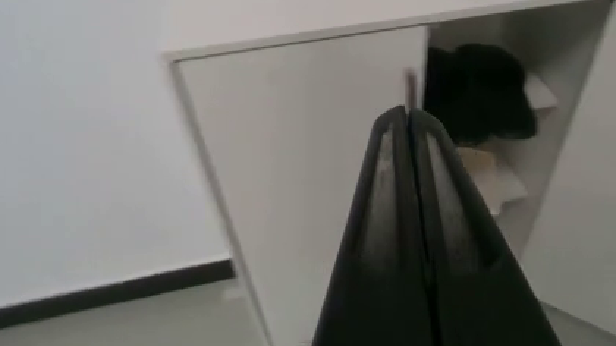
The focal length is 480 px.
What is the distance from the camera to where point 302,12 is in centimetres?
47.4

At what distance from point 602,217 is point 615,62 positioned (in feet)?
0.924

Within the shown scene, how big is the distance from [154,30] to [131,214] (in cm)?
42.5

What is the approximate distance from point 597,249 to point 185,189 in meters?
0.769

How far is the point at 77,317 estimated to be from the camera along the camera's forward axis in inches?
47.40

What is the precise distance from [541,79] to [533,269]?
14.64 inches

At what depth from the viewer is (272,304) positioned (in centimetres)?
78.9

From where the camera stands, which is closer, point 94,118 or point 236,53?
point 236,53

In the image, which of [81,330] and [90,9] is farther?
[81,330]

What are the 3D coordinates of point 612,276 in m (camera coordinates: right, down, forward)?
(0.524, 0.180, 0.784)

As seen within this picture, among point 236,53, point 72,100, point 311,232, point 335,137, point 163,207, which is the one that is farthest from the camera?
point 163,207

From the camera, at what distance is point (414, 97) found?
53.3 cm

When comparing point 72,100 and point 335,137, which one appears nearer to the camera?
point 335,137

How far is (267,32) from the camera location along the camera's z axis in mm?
452

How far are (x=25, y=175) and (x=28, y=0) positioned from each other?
340 millimetres

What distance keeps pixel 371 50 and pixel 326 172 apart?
0.174 meters

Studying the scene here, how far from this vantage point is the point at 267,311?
0.802 m

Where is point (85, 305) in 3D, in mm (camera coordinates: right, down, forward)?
(-503, 302, 1200)

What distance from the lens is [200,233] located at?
110.5cm

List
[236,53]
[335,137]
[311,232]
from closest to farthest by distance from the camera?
1. [236,53]
2. [335,137]
3. [311,232]

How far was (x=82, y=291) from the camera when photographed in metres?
1.165

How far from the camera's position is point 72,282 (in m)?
1.146

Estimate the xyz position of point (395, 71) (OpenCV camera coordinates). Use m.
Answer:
(0.095, -0.110, 0.510)
